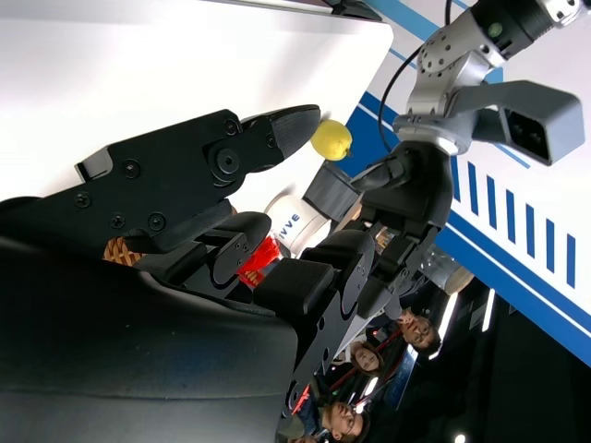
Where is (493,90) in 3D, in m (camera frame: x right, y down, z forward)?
(0.164, -0.112, 0.302)

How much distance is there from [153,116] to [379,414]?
4601mm

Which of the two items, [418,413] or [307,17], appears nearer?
[307,17]

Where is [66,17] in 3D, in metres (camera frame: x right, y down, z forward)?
(-0.112, -0.100, 0.174)

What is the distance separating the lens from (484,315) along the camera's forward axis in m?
4.331

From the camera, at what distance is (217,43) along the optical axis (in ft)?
0.897

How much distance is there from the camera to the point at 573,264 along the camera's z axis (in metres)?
1.036

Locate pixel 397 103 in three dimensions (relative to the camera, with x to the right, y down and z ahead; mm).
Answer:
(312, -378, 1140)

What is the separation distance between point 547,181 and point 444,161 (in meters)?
0.855

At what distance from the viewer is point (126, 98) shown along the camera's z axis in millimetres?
235

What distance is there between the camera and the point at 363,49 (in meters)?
0.525

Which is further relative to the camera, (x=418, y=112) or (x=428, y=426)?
(x=428, y=426)

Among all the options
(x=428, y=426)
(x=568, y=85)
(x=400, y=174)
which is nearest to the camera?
(x=400, y=174)

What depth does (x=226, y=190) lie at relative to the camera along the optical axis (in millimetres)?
86

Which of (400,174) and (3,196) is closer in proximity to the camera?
(3,196)

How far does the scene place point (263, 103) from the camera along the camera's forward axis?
397mm

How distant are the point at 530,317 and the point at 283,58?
3.903ft

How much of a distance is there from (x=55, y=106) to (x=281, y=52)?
0.222m

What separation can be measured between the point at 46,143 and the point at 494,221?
1.171 meters

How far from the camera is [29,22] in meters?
0.163

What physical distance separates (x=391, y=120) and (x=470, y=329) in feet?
12.913

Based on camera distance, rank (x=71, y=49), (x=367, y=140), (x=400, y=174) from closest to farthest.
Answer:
(x=71, y=49)
(x=400, y=174)
(x=367, y=140)

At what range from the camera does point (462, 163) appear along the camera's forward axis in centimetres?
109.4
